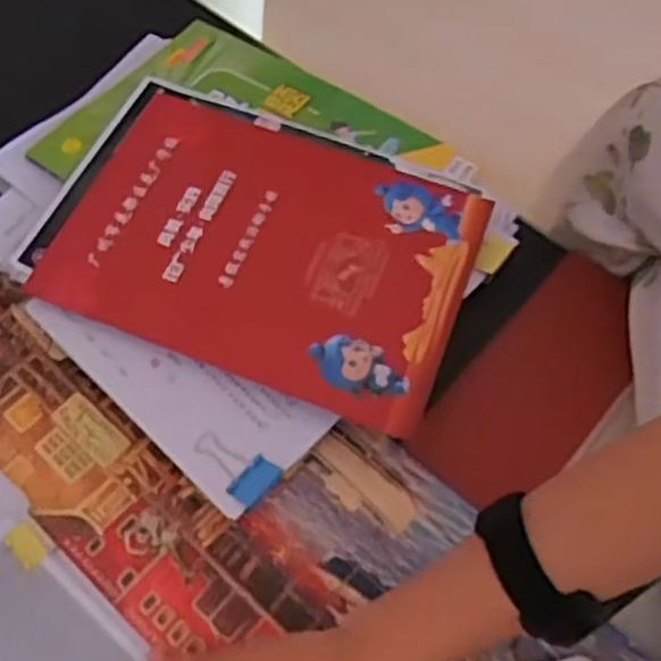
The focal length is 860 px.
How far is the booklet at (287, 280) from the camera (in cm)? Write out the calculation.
Edges: (71, 182), (454, 323)
Physical size: about 29.8 cm
Size in pixels = sqrt((454 - 71)^2 + (323 - 182)^2) = 408 px
Depth = focal length * physical size / size in pixels = 860 * 29.8 / 408 = 62.8 cm
